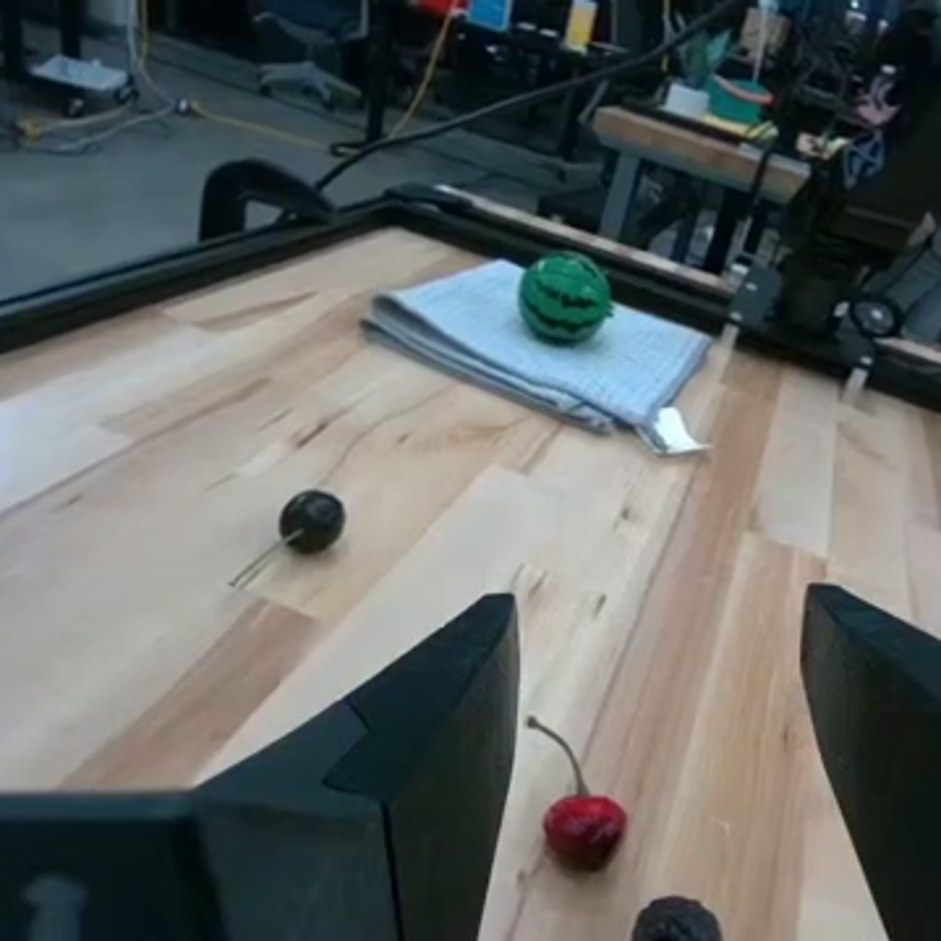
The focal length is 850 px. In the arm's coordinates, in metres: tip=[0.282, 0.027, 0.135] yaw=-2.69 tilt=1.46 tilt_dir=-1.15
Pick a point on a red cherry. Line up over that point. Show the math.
Red cherry: at (581, 824)
Where the gripper would land: below the picture
Error right in the picture: about 0.026 m
Error up in the picture: about 0.082 m
Picture right, in the arm's axes = (cos(yaw), sin(yaw)) = (cos(-2.69), sin(-2.69)) = (-0.900, -0.436)
Picture up, in the arm's axes = (-sin(yaw), cos(yaw)) = (0.436, -0.900)
Move = error right * picture right + error up * picture up = 0.026 * (-0.900, -0.436) + 0.082 * (0.436, -0.900) = (0.012, -0.085) m
Target = tip + move = (0.282, 0.027) + (0.012, -0.085) = (0.294, -0.058) m
Length of the move = sqrt(0.012^2 + (-0.085)^2) = 0.086 m
Already lined up (within 0.02 m)? 0.086 >= 0.02, so no
